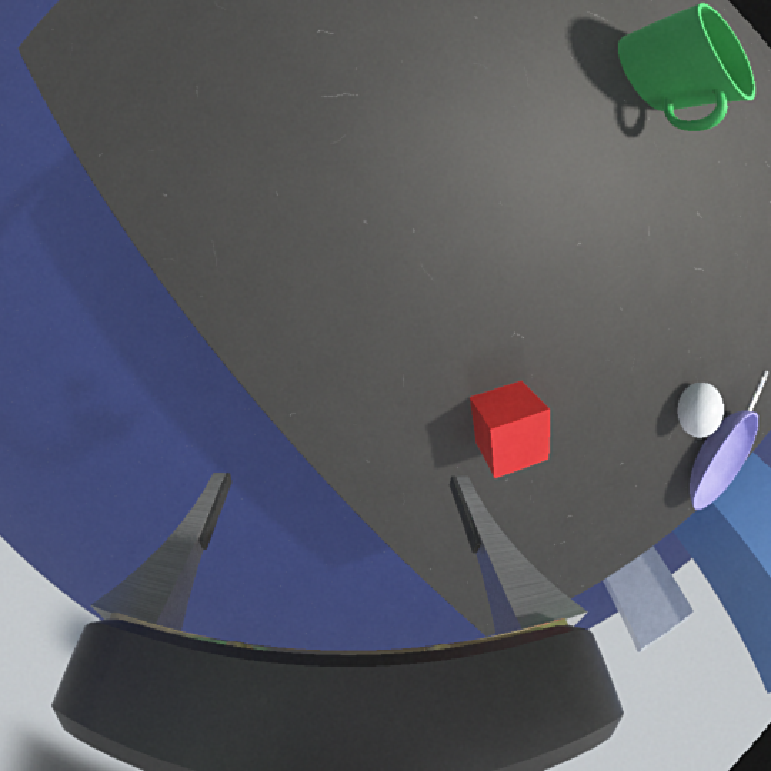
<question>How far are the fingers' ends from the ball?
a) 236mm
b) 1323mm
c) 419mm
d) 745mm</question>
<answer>c</answer>
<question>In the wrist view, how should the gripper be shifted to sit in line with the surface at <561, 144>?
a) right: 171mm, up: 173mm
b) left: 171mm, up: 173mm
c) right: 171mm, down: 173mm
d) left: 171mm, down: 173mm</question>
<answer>a</answer>
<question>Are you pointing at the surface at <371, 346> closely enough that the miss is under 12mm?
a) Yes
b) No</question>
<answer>b</answer>
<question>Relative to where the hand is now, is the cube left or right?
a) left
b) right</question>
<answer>b</answer>
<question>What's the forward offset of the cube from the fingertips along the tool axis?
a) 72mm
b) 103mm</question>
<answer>b</answer>
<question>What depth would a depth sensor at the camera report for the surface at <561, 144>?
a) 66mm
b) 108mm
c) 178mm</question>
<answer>c</answer>
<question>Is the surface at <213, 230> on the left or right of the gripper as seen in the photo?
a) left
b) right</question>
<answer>a</answer>
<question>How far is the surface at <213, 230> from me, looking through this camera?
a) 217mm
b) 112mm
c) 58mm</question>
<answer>a</answer>
